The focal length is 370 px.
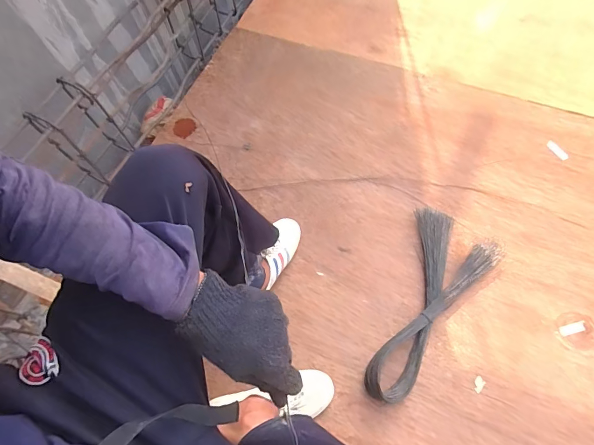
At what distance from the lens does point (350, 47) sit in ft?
3.950

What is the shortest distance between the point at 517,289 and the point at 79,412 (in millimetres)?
820

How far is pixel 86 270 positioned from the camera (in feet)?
1.090

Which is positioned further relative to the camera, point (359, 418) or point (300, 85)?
point (300, 85)

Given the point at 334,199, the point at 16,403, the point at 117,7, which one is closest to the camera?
the point at 16,403

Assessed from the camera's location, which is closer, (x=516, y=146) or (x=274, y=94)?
(x=516, y=146)

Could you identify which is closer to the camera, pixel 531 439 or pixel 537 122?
pixel 531 439

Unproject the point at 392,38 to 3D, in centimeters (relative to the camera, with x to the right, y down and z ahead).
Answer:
(31.1, -59.8, 118.5)

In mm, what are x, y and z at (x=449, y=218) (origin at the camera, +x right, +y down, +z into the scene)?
(363, -9, 868)

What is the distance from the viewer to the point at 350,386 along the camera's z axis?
723 mm

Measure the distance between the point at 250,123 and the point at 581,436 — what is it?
1025mm

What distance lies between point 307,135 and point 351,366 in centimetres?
60.9

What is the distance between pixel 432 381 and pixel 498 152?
594mm

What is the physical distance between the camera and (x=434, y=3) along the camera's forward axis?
125.9 centimetres

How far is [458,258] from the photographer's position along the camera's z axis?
2.723ft

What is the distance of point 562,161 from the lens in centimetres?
92.7

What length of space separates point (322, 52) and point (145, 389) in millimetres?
1067

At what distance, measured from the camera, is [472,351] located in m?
0.743

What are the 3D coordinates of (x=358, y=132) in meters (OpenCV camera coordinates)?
(0.168, -0.245, 0.990)

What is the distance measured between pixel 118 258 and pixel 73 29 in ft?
2.778

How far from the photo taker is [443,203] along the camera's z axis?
2.911 ft

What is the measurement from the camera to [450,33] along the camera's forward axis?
1200 millimetres

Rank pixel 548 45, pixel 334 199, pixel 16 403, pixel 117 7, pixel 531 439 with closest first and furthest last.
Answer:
pixel 16 403
pixel 531 439
pixel 334 199
pixel 117 7
pixel 548 45
